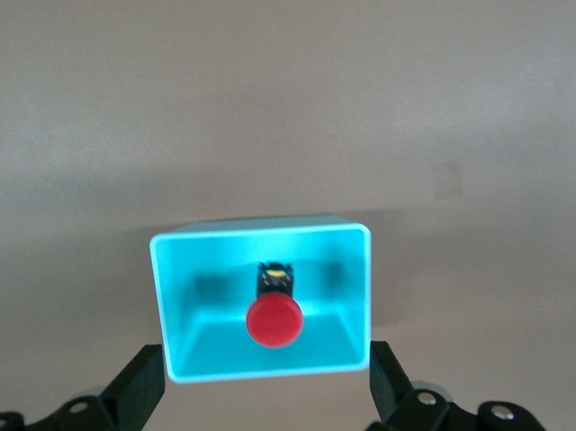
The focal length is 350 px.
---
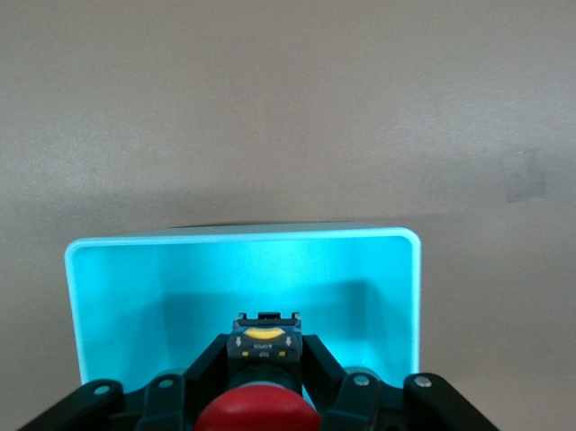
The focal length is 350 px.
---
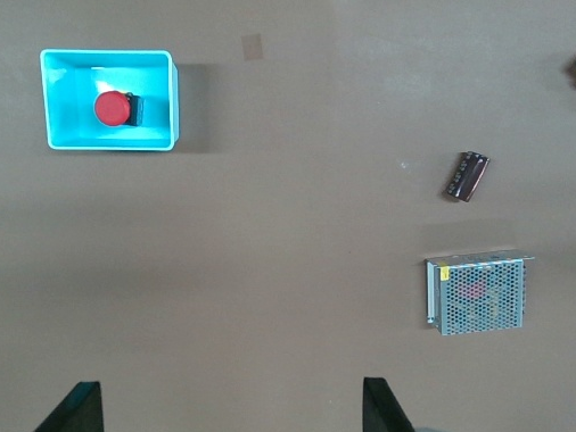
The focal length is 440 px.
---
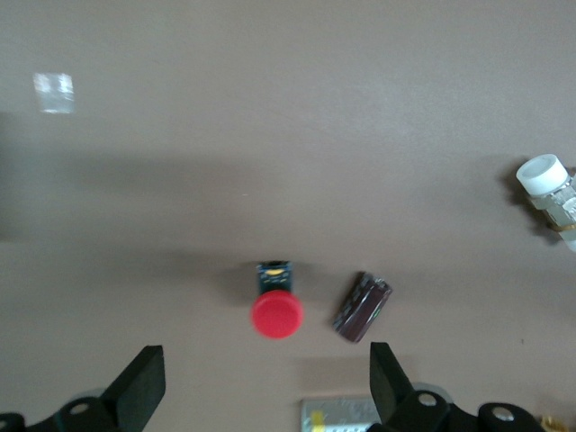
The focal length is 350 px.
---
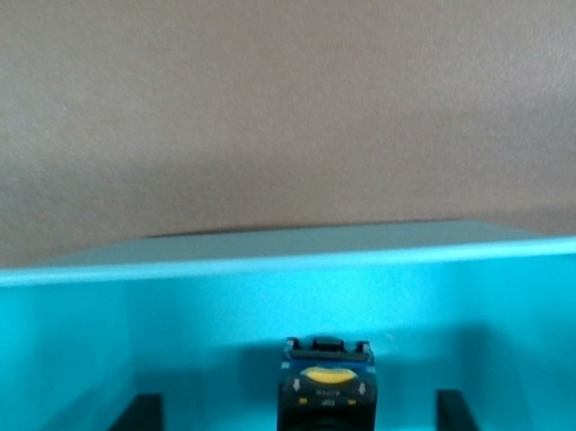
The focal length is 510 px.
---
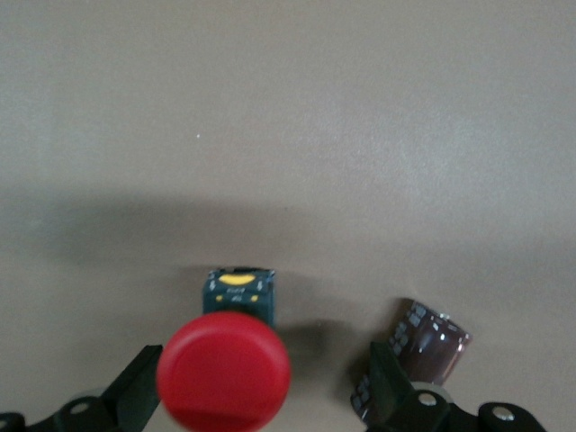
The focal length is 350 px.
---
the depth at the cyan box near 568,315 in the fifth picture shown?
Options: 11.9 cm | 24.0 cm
11.9 cm

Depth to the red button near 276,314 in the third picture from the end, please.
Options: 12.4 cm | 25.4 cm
25.4 cm

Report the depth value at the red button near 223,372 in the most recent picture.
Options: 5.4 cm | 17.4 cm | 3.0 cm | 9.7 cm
9.7 cm

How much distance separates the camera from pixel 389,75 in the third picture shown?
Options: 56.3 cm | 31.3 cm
56.3 cm

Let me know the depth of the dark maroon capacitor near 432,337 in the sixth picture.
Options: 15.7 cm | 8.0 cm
15.7 cm

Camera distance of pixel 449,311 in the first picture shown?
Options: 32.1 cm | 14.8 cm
32.1 cm

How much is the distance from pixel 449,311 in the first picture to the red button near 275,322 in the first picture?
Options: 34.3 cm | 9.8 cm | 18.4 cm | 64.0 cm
18.4 cm

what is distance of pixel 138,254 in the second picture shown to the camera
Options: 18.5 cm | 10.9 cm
18.5 cm

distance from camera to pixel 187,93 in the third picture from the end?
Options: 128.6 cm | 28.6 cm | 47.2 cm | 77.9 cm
28.6 cm

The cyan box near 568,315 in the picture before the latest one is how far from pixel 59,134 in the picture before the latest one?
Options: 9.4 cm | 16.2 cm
16.2 cm

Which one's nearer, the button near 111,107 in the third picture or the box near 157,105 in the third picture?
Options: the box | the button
the button

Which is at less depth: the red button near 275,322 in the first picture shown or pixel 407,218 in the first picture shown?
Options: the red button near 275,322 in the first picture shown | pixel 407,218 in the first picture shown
the red button near 275,322 in the first picture shown

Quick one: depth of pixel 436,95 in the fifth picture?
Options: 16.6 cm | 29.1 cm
16.6 cm

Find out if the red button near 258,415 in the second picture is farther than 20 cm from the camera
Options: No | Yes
No

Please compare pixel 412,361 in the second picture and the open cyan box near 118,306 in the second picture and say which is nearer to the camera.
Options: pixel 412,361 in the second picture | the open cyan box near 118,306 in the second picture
pixel 412,361 in the second picture

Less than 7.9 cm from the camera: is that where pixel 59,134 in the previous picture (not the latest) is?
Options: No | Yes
No

